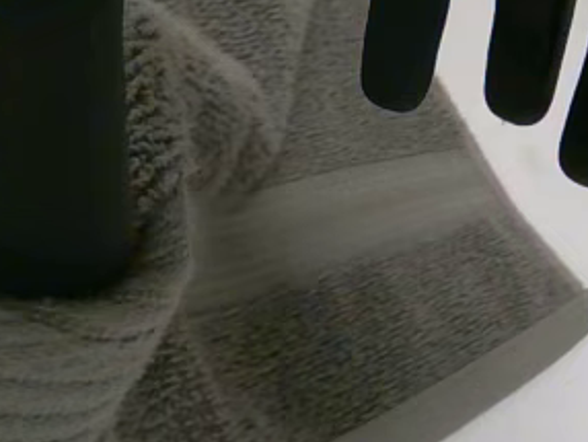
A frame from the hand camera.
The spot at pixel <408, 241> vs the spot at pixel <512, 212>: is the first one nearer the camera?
yes
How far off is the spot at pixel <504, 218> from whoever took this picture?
341 millimetres
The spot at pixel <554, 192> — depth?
386 millimetres
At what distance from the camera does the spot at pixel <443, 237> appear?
315 millimetres
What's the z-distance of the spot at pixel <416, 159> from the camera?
331 millimetres
